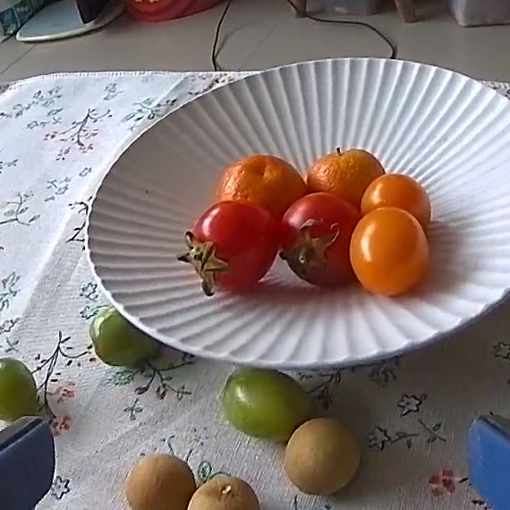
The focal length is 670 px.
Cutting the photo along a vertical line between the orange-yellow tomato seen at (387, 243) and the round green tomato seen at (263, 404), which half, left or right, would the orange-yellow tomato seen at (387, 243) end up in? Right
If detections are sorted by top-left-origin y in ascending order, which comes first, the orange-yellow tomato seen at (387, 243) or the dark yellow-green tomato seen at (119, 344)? The orange-yellow tomato
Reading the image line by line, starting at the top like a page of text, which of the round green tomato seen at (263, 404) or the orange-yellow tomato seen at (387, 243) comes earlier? The orange-yellow tomato
